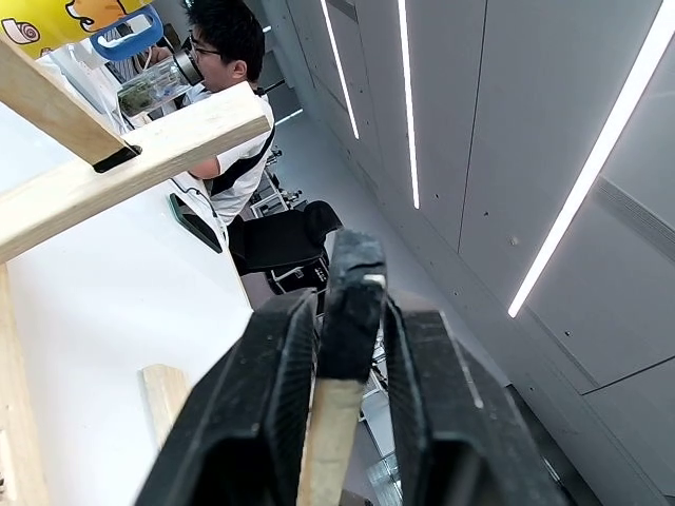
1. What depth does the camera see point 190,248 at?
0.613 m.
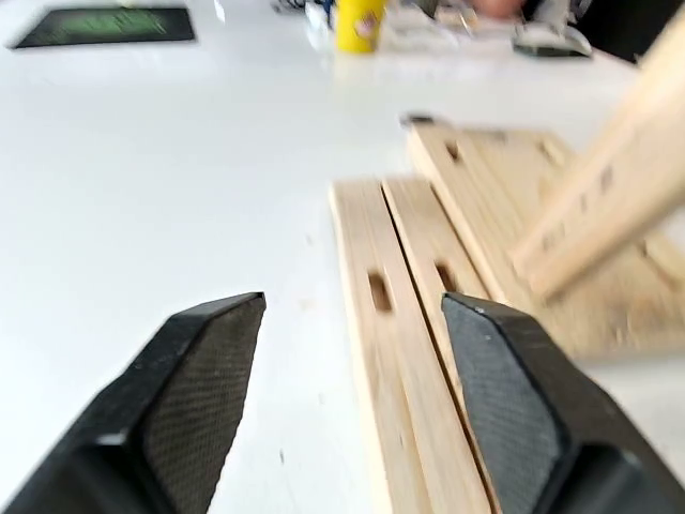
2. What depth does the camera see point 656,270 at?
0.185 m.
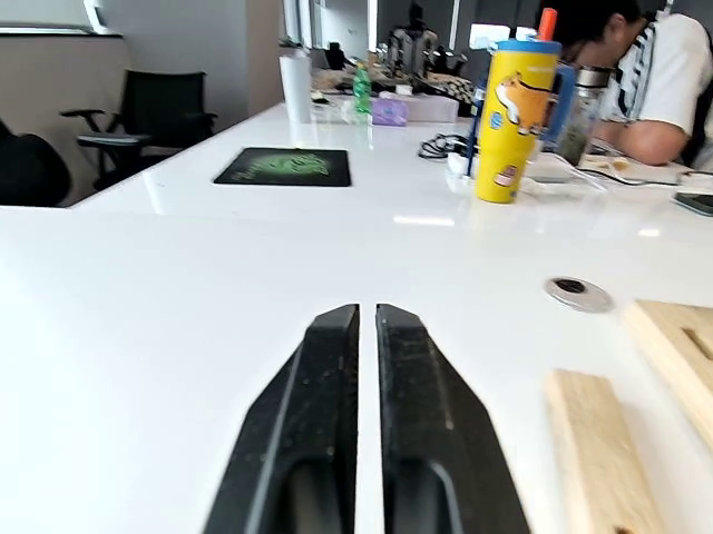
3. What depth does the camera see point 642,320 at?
0.256 m.
